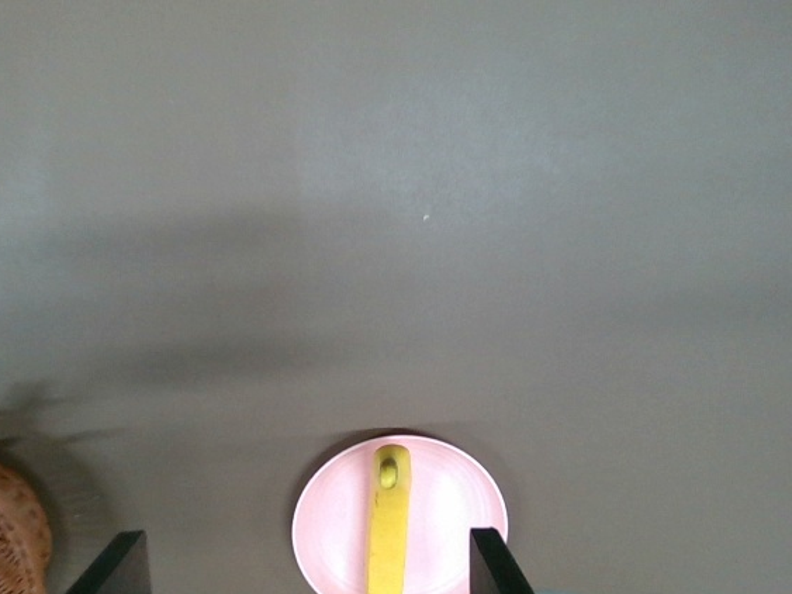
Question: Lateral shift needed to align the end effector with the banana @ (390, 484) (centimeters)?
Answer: Right by 5 centimetres

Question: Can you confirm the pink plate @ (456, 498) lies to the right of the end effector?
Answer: Yep

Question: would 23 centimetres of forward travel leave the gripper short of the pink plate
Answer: Yep

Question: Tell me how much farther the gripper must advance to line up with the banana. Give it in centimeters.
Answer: Approximately 28 centimetres

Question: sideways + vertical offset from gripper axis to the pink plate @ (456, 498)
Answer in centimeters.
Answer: Right by 12 centimetres, then down by 13 centimetres

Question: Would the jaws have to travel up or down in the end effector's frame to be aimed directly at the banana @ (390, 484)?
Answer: Down

